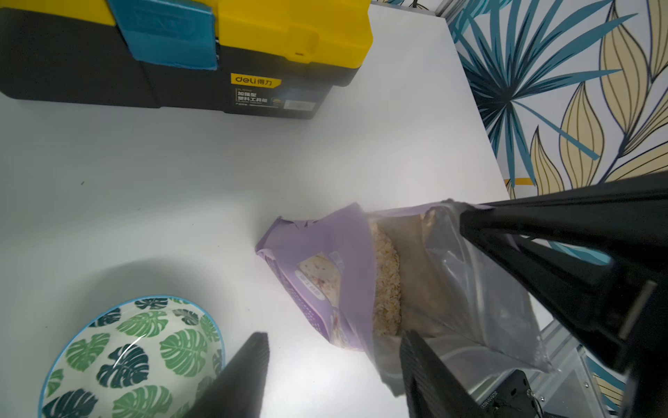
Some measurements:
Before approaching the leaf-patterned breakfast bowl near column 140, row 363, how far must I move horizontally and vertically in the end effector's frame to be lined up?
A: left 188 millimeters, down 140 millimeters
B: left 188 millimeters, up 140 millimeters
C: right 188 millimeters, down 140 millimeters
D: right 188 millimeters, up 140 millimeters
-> A
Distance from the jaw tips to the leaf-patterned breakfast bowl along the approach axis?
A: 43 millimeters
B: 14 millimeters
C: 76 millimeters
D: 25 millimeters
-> C
